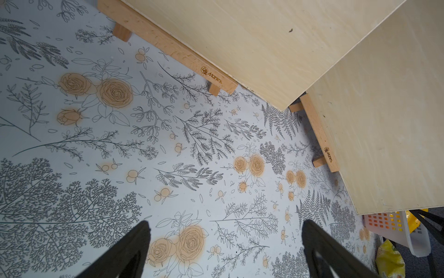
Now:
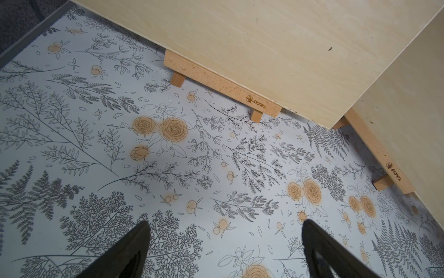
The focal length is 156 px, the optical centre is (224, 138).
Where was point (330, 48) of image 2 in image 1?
[291, 30]
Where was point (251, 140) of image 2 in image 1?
[206, 113]
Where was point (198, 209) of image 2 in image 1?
[140, 178]
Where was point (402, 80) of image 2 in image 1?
[352, 74]
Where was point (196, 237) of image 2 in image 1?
[135, 203]
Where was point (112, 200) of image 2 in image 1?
[34, 167]
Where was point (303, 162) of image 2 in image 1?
[254, 139]
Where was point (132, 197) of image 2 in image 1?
[61, 165]
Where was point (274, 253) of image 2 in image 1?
[211, 216]
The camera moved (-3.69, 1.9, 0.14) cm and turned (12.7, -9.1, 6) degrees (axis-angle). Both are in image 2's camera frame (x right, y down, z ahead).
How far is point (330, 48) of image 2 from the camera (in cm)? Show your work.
Match in image 1: (291, 30)
Lens distortion: small, but non-square pixels can throw off triangulation
Depth by eye: about 22.0 cm
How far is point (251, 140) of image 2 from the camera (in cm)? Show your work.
Match in image 1: (206, 113)
Lens distortion: small
Without the rotation = (206, 113) rotated by (-12.7, 9.1, -6) degrees = (230, 149)
Parallax in x = 230 - 251 = -21 px
Pixels from centre = 230 - 224 = 6 px
Depth = (focal length * move right - pixels from centre * move ahead) / parallax = (156 * (-3.69) - 6 * 0.14) / (-21) = (-575.64 - 0.84) / (-21) = -576.48 / (-21) = 27.5 cm
